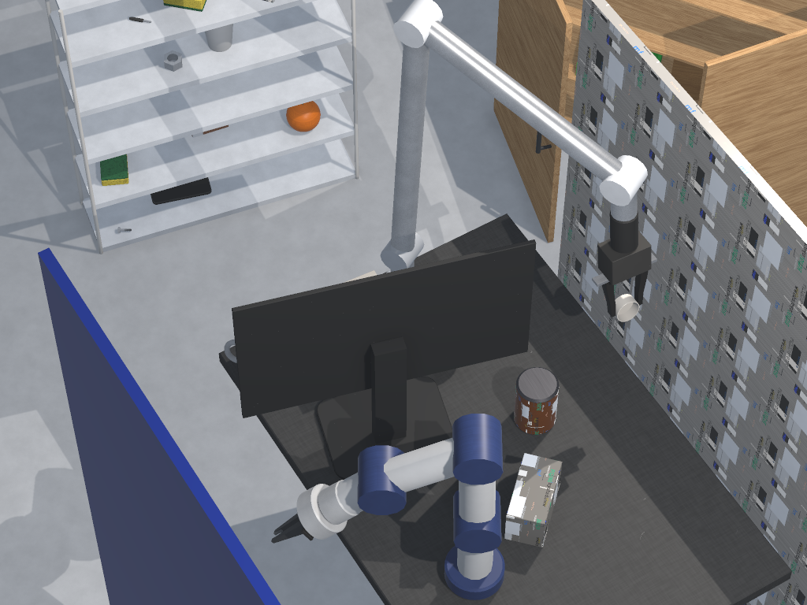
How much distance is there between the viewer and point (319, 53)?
5447mm

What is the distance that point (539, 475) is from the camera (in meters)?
4.023

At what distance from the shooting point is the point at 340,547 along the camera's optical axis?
5.084 m

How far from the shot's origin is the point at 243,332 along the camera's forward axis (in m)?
3.811

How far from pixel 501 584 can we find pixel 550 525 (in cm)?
14.5

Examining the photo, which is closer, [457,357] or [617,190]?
[617,190]

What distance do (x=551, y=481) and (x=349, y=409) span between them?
39.8 cm

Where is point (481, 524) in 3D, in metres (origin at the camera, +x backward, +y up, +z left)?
(-3.804, -0.354, -0.125)

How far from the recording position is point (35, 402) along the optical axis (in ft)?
17.381

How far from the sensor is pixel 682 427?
4.525m

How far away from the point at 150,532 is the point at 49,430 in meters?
1.327

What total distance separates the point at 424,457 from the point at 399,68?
91.41 inches

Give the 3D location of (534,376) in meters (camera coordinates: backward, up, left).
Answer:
(-4.102, -0.128, -0.226)

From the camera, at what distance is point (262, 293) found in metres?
5.472

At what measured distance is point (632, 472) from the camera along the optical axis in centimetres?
412.0

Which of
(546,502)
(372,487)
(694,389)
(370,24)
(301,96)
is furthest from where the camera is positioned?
(370,24)

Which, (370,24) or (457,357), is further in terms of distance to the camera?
(370,24)
